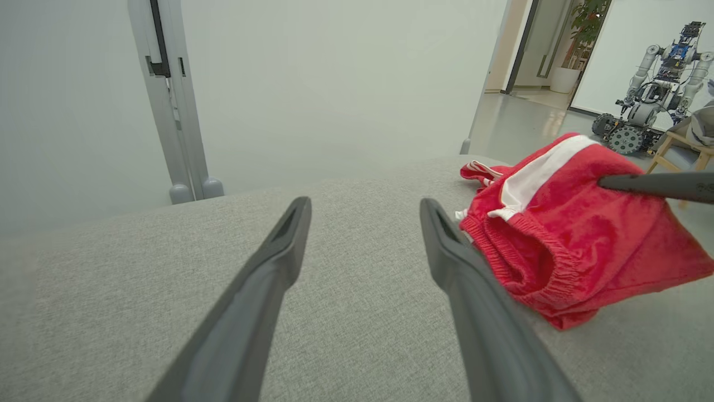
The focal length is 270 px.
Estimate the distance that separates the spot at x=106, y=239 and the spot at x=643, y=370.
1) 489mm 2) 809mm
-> 1) 489mm
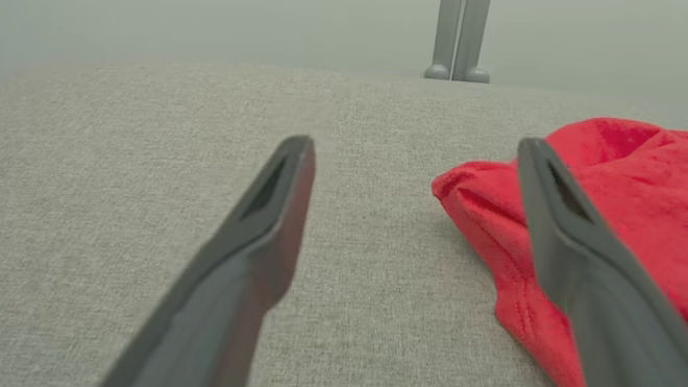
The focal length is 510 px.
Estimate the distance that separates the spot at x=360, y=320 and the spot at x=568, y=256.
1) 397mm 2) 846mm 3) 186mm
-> 3) 186mm
